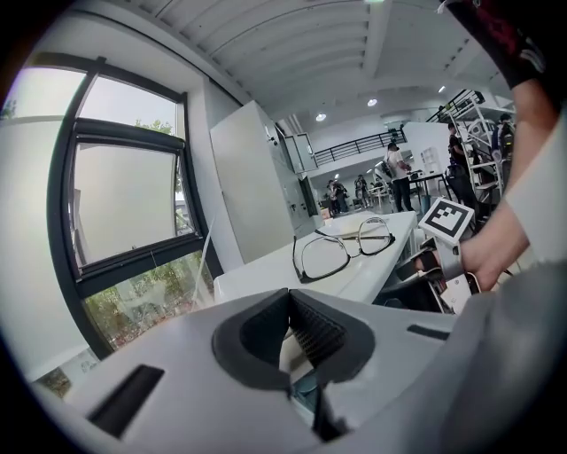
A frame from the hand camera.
How far is it from point (337, 289) over to the hall located at (394, 173), in mm? Reply in plain English. Answer: The distance of point (337, 289) from the hall located at (394, 173) is about 3198 millimetres.
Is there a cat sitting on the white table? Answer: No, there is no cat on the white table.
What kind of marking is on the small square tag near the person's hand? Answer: It has a blocky black-and-white marker pattern.
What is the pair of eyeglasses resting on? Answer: The eyeglasses are resting on a white table.
please estimate depth for the hall located at (394, 173)
Report lengths in mm. Reply in plain English. Answer: The estimated depth of the hall located at (394, 173) from the camera is 2189 millimetres.
Tell me the distance between the camera and point (337, 289). Report lengths in mm. Reply in plain English. Answer: The distance between the lens and point (337, 289) is 116 millimetres.
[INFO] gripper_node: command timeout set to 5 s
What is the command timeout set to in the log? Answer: 5 s
